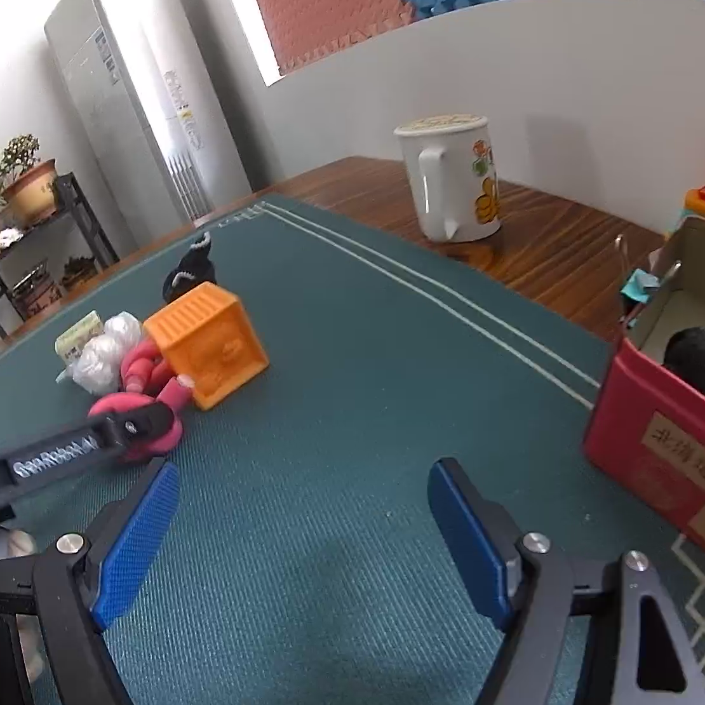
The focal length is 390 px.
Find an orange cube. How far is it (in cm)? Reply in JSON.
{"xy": [209, 352], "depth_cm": 22.2}
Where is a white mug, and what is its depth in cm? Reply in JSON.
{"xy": [451, 187], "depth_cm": 27.0}
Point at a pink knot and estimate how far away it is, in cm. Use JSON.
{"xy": [162, 434], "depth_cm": 19.6}
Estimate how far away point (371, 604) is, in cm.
12.0
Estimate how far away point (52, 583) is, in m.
0.06
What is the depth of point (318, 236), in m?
0.40
